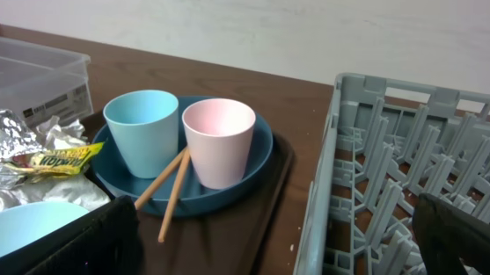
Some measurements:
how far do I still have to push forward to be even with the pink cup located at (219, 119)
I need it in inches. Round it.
9

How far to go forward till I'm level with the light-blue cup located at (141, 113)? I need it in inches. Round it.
9

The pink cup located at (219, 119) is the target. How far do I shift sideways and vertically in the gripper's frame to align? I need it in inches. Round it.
2 left, 3 down

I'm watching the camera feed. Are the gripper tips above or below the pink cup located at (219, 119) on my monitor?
below

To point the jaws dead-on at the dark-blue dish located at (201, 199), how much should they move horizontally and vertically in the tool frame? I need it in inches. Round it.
2 left, 4 down

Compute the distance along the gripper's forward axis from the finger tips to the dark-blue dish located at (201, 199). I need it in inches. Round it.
5

